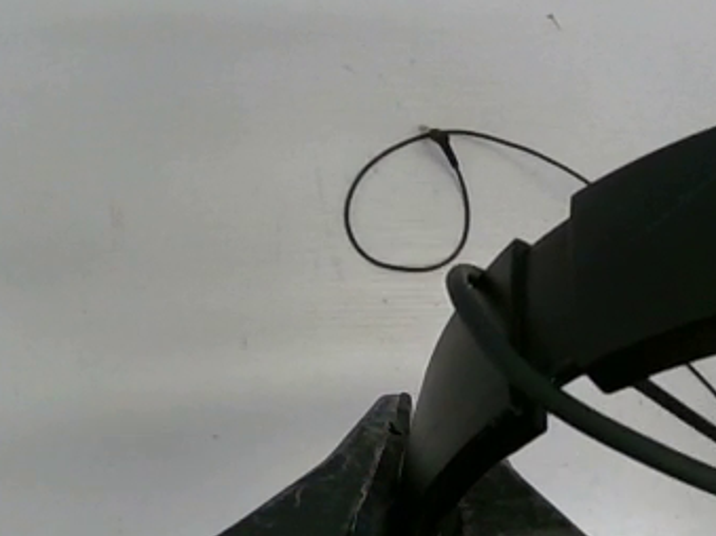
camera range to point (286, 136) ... 47.5 cm.
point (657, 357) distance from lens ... 7.2 cm.
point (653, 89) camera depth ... 49.3 cm.
